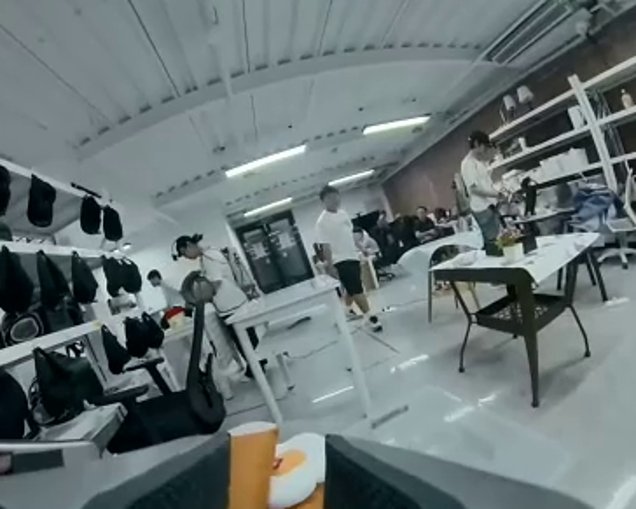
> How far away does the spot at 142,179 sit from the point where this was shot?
The depth of the spot at 142,179 is 3.417 meters.
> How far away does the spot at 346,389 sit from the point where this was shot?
The depth of the spot at 346,389 is 1.706 meters.
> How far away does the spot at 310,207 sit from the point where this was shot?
The depth of the spot at 310,207 is 5.849 meters.
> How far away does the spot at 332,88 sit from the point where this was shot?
The depth of the spot at 332,88 is 3.338 meters.
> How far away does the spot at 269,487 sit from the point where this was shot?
The depth of the spot at 269,487 is 0.547 meters.
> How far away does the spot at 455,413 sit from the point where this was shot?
The depth of the spot at 455,413 is 0.847 meters.
